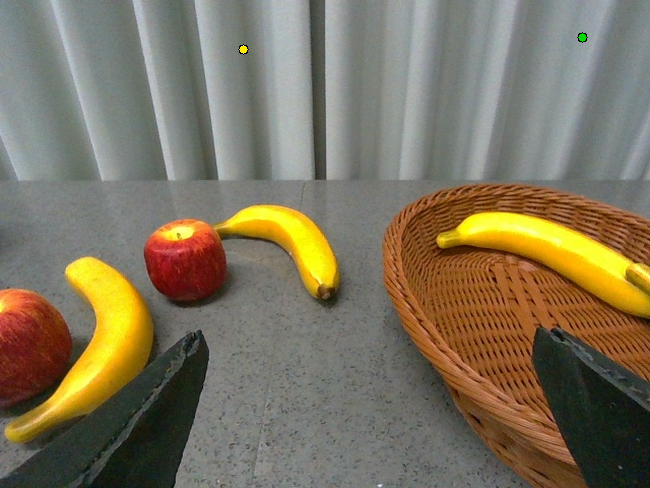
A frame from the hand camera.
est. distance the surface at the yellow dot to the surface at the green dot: 476mm
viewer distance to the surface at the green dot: 557mm
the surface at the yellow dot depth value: 577mm
